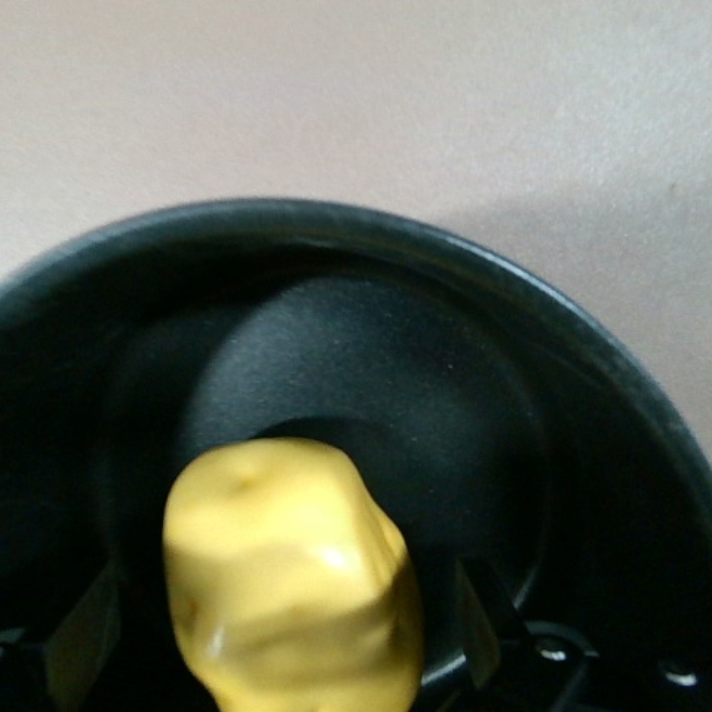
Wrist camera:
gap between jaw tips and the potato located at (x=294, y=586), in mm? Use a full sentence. The Euclidean distance from the gripper fingertips to the potato located at (x=294, y=586) is 25 millimeters.
